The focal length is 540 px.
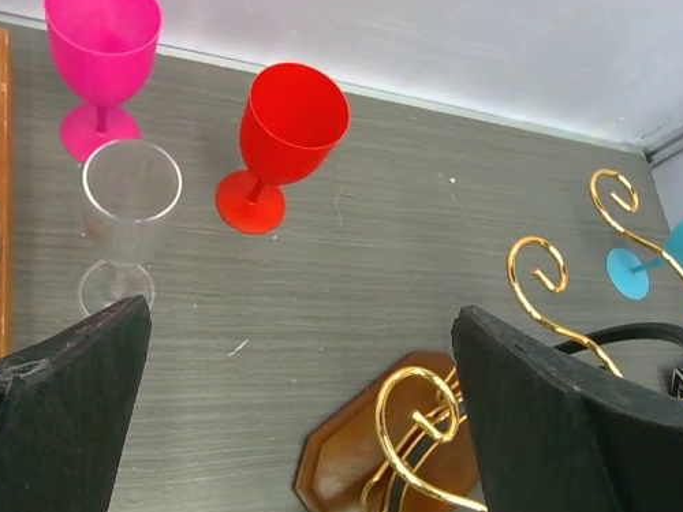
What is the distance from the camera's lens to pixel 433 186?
673 mm

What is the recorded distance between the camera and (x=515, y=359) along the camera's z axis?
0.109 metres

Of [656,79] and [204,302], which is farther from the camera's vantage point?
[656,79]

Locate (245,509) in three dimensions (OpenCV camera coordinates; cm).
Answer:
(-8.1, 21.4, 44.7)

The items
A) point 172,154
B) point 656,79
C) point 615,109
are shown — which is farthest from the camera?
point 615,109

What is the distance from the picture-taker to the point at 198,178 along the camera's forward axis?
544 millimetres

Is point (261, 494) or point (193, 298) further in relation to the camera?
point (193, 298)

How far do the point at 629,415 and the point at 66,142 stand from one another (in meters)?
0.538

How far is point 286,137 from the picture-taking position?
487 mm

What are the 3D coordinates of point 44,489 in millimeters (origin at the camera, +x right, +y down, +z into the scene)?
(-50, 40, 87)

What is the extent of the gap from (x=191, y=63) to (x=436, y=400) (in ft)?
1.481

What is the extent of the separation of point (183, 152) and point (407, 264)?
27.4cm

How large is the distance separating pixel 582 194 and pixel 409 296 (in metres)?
0.356

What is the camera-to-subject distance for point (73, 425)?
0.098 m

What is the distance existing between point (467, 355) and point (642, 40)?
70.4 cm

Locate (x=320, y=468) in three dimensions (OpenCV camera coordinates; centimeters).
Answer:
(-1.9, 19.0, 47.7)

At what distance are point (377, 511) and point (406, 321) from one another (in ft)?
0.631

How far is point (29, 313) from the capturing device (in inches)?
17.00

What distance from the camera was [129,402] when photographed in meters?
0.130

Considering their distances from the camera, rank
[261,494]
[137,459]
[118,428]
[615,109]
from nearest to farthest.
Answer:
[118,428], [137,459], [261,494], [615,109]

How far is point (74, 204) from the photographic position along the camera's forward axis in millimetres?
481

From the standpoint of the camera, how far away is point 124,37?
1.441ft

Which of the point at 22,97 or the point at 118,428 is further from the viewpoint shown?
the point at 22,97
